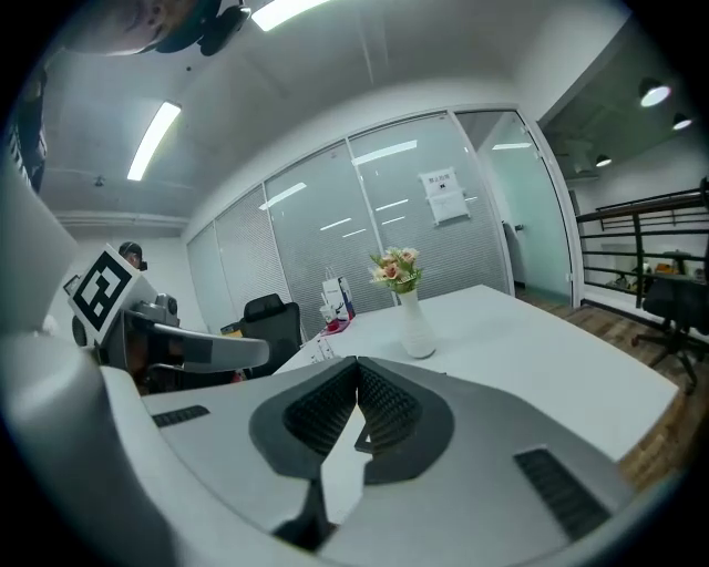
1. distance camera the surface at (342, 263)
(1) 5.3 ft
(2) 3.3 ft
(3) 8.6 ft
1
2. distance camera the surface at (276, 246)
(1) 5.9 ft
(2) 12.8 ft
(3) 27.9 ft
(4) 60.8 ft
1
3. distance camera the surface at (206, 318)
(1) 3.8 ft
(2) 1.9 ft
(3) 7.8 ft
3
4. distance camera the surface at (261, 155)
(1) 8.2 ft
(2) 17.2 ft
(3) 5.6 ft
(4) 11.9 ft
3
5. distance camera the surface at (438, 176)
(1) 6.8 ft
(2) 10.8 ft
(3) 4.3 ft
3
6. distance camera the surface at (442, 210)
(1) 4.4 ft
(2) 9.4 ft
1
7. What's the camera depth reading for the surface at (414, 327)?
(1) 1.4 ft
(2) 0.4 ft
(3) 2.7 ft
(4) 0.8 ft
1
8. How much is the distance from the surface at (206, 318) to the surface at (276, 246)?
(1) 4.9 ft
(2) 7.1 ft
(3) 10.5 ft
2
